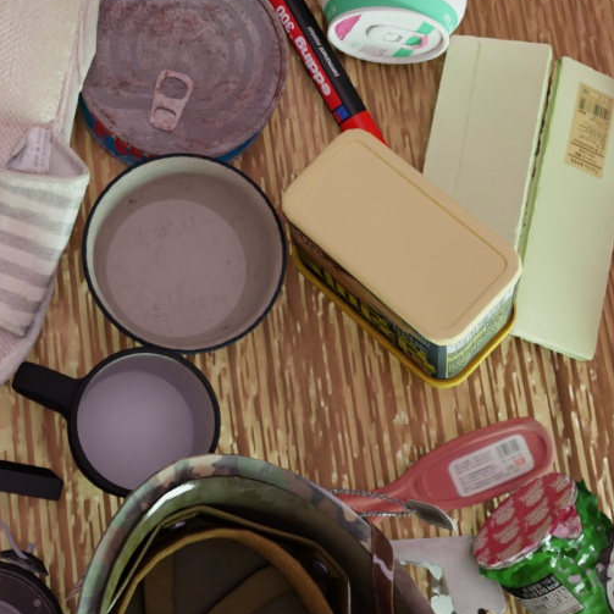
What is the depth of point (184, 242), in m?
0.626
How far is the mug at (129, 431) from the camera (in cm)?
61.8
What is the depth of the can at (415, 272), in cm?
62.8
